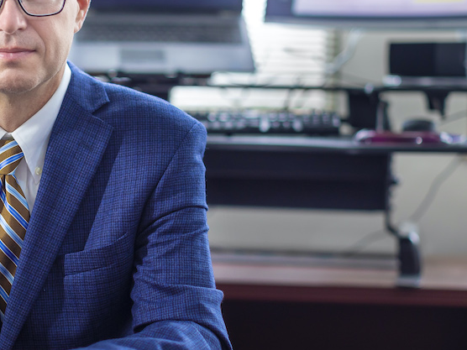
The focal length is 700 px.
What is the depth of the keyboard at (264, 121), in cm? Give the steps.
Endpoints: (194, 118), (340, 121)
Physical size ~ 36.0 cm
Apparent size = sqrt((340 - 194)**2 + (121 - 118)**2) = 146 px
Depth = focal length * physical size / apparent size = 700 * 36.0 / 146 = 172.6 cm
